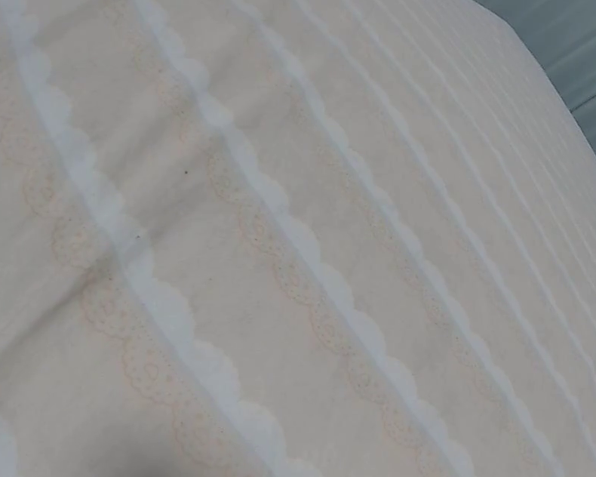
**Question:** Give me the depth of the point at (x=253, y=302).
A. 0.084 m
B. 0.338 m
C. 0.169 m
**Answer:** C.

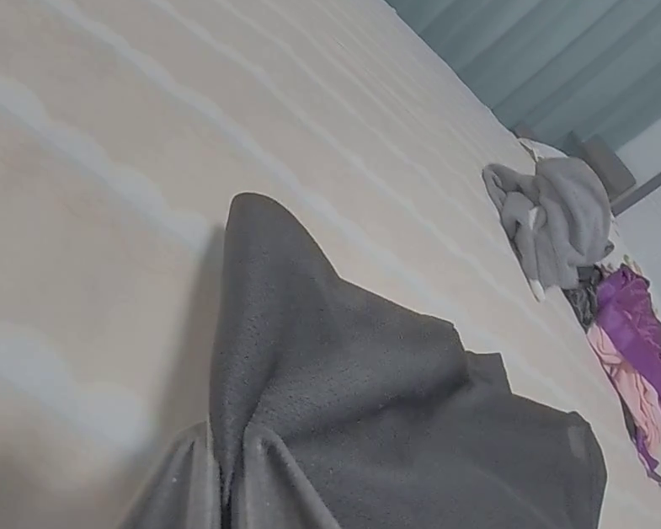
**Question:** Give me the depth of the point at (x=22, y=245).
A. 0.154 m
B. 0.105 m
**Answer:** B.

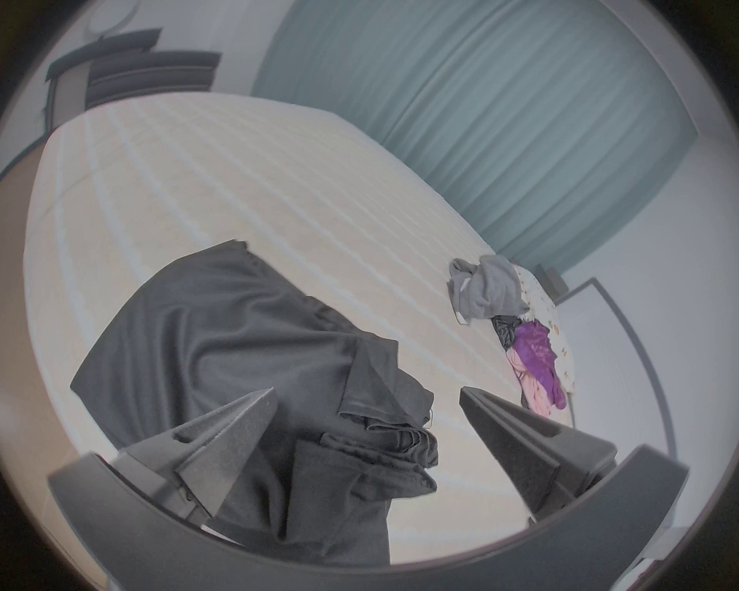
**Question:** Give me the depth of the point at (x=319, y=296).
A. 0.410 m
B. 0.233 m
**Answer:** B.

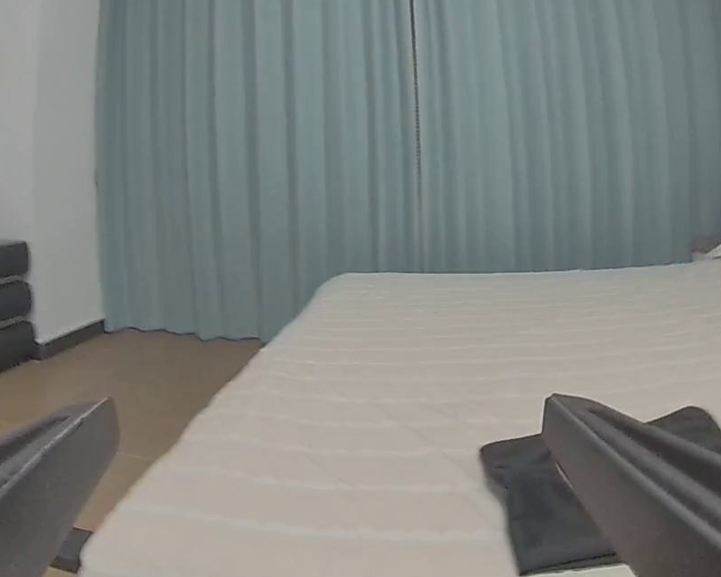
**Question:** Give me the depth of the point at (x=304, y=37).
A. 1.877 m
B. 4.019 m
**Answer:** A.

